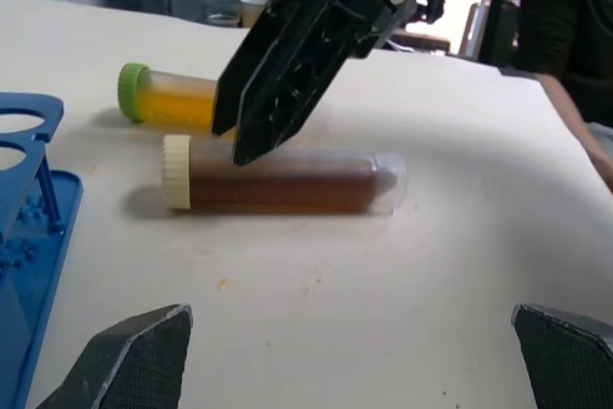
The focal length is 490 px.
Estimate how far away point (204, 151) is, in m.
0.226
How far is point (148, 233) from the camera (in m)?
0.221
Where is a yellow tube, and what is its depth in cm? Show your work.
Pixel: (172, 99)
Opposite edges: (158, 129), (172, 73)
Size in the image = √((172 - 158)² + (129 - 73)²) = 58 px
True size ≈ 3.5 cm
Depth = focal length · true size / size in the image = 490 · 3.5 / 58 = 29.6 cm
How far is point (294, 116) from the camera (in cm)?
20.6
